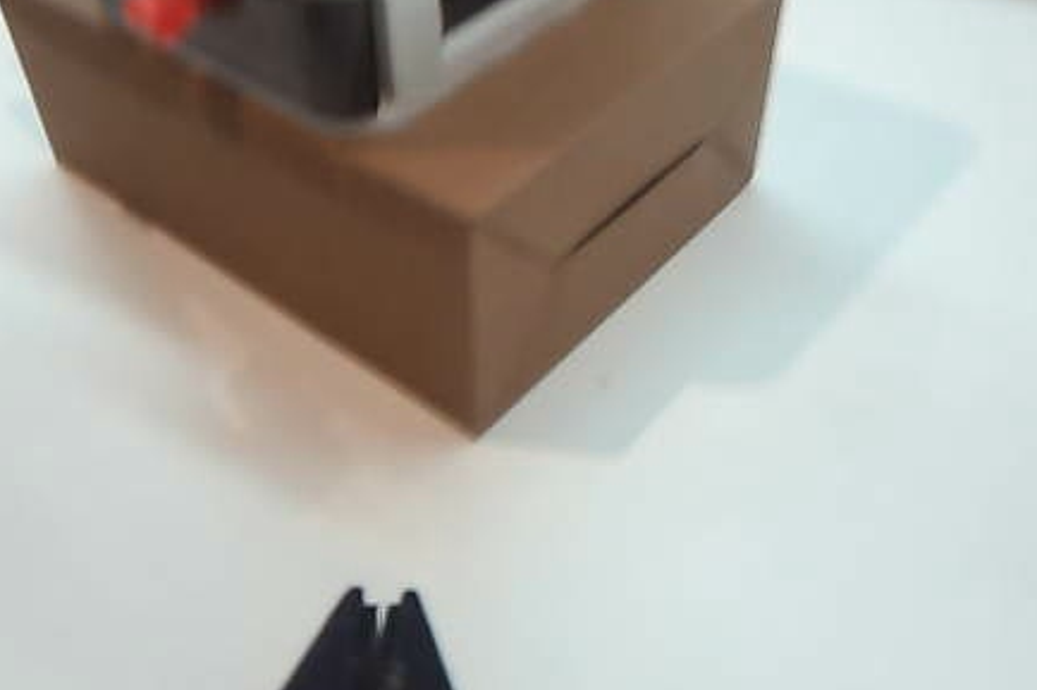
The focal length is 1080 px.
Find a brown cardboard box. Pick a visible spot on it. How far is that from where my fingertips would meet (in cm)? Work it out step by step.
Where the fingertips would meet: pixel (385, 636), depth ~ 9.6 cm
Brown cardboard box: pixel (459, 242), depth ~ 29.2 cm
Forward = object depth - fingertip depth = 29.2 - 9.6 = 19.6 cm
Right of the fingertips ~ 0.2 cm
Down from the fingertips ~ -2.9 cm
Straight-line distance = sqrt(forward**2 + right**2 + down**2) = sqrt(19.6**2 + 0.2**2 + (-2.9)**2) = 19.8 cm
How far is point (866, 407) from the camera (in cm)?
35.0
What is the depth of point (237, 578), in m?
0.306
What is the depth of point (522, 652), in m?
0.287
